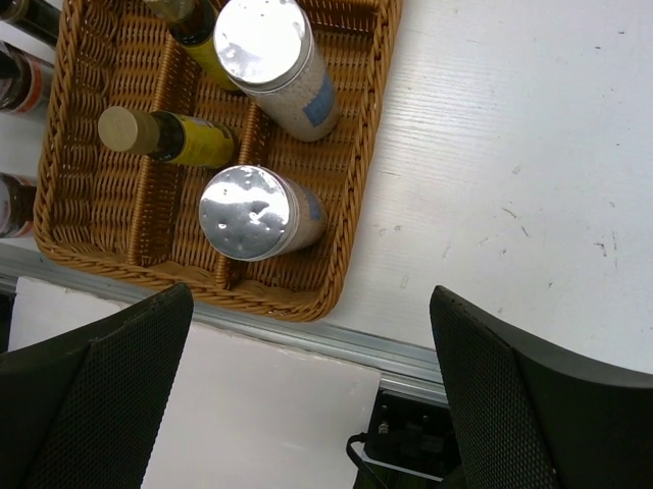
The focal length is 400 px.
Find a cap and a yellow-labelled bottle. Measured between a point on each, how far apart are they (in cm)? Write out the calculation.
Cap: at (126, 129), depth ≈ 24.4 cm
Yellow-labelled bottle: at (170, 138), depth ≈ 28.2 cm
Gap across the image ≈ 1.4 cm
Depth gap = 28.2 - 24.4 = 3.8 cm
Straight-line distance = sqrt(gap across the image^2 + depth gap^2) = sqrt(1.4^2 + 3.8^2) = 4.0 cm
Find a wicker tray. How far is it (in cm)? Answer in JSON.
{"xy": [116, 214], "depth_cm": 41.4}
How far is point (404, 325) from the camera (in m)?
0.383
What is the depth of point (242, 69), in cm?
23.2
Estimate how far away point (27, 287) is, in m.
0.438
